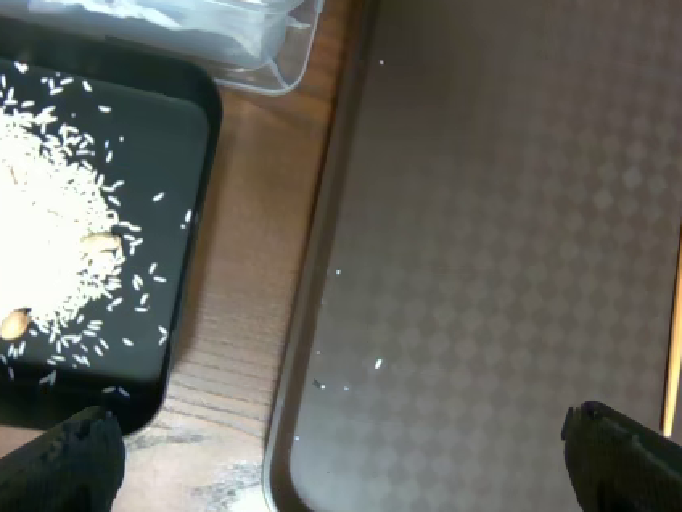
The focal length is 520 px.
Straight-line distance, the surface at (x=57, y=374) to the dark brown serving tray located at (x=497, y=232): 0.262 m.
The dark brown serving tray located at (x=497, y=232) is at a depth of 0.317 m.
Depth-wise, of the surface at (x=605, y=36) and the surface at (x=57, y=374), the nearer is the surface at (x=57, y=374).
The image puts the surface at (x=219, y=367) at a depth of 0.293 m.
The distance between the lens and the surface at (x=521, y=422) is 0.319 m.
